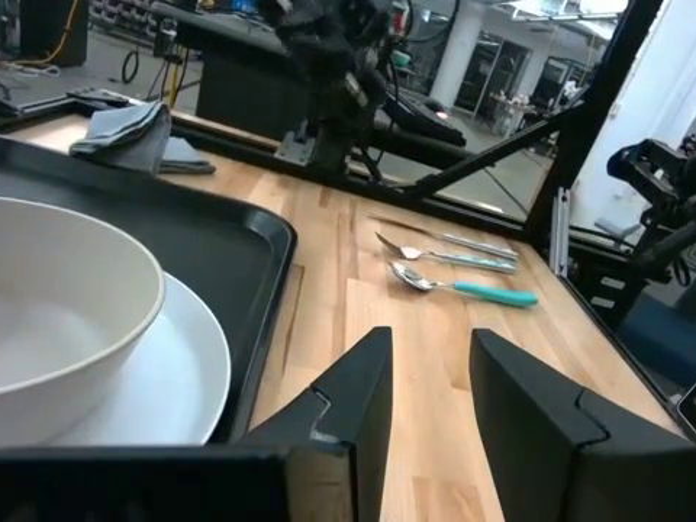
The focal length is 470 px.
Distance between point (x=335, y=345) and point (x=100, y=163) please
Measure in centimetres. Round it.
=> Approximately 33 centimetres
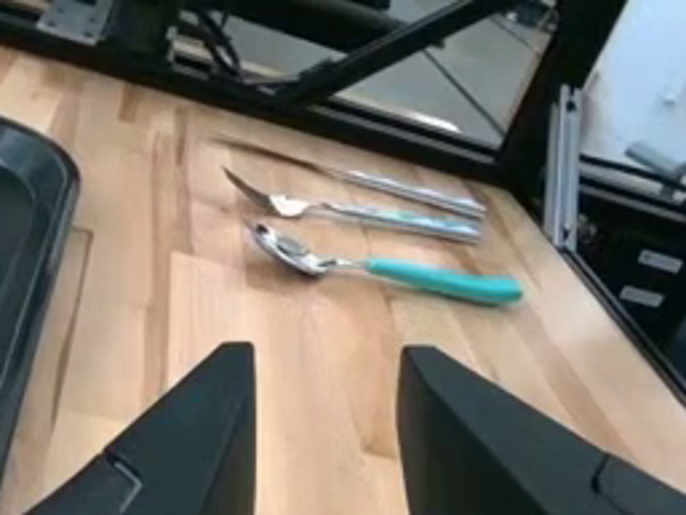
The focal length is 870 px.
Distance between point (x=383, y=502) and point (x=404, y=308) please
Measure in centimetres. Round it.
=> Approximately 18 centimetres
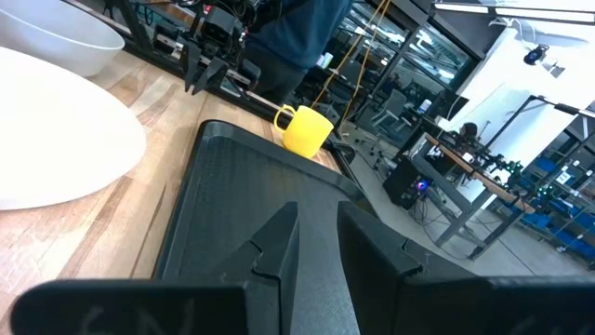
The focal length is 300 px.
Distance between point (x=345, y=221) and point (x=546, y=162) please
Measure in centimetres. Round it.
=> Approximately 476 centimetres
